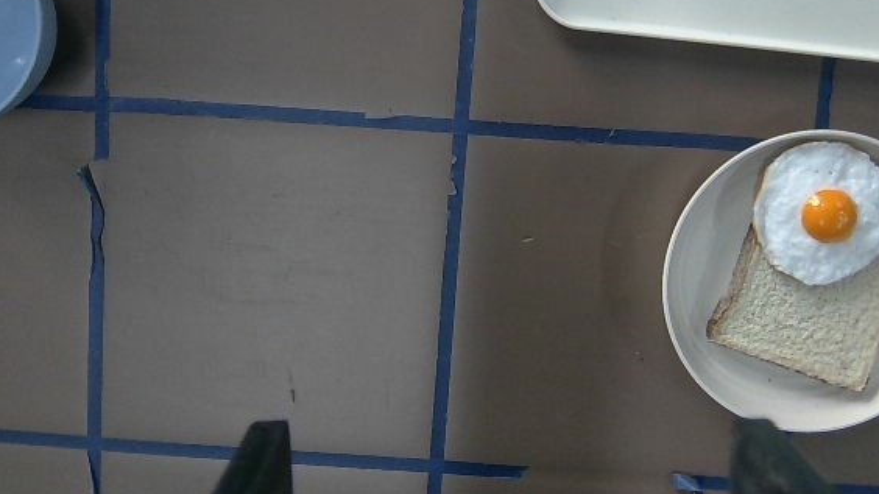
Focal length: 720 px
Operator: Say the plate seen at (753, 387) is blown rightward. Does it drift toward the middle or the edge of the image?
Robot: the edge
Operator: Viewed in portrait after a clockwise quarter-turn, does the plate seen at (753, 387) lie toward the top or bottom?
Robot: bottom
